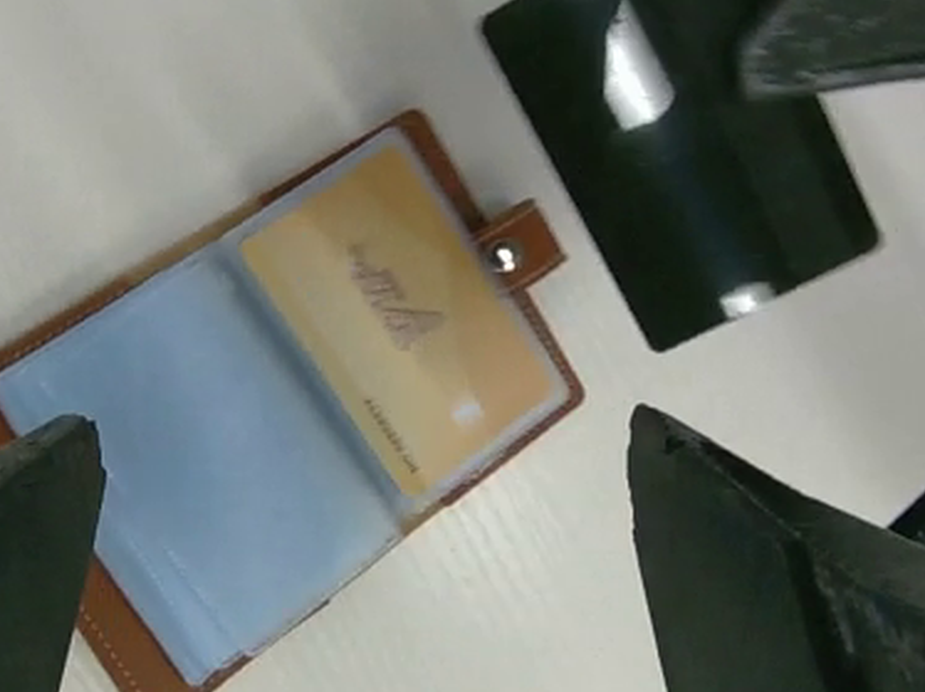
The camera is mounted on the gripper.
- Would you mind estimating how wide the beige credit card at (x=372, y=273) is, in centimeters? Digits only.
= 5.5
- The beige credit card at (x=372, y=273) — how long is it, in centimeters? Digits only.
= 9.0
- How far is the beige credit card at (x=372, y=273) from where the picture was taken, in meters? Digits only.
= 0.269
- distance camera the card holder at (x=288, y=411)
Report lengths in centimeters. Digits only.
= 26.0
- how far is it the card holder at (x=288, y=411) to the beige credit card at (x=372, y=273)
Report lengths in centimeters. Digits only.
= 4.5
